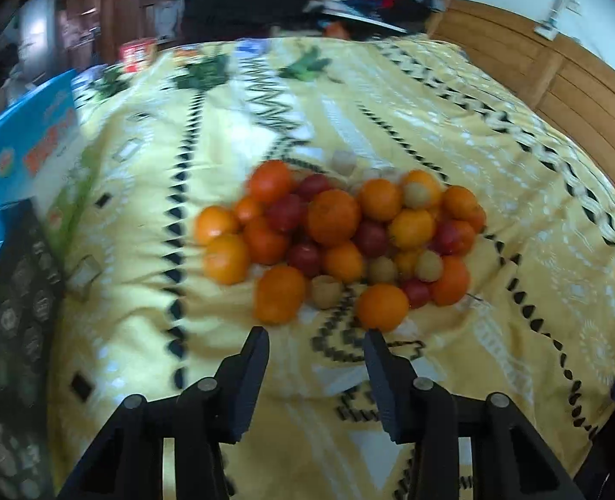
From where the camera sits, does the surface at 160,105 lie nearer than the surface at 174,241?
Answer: no
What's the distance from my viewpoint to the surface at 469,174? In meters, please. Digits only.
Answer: 0.324
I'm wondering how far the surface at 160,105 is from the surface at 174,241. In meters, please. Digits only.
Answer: 0.332
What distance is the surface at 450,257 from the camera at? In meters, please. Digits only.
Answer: 0.192
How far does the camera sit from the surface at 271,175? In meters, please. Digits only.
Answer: 0.196
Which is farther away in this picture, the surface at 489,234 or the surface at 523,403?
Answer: surface at 489,234
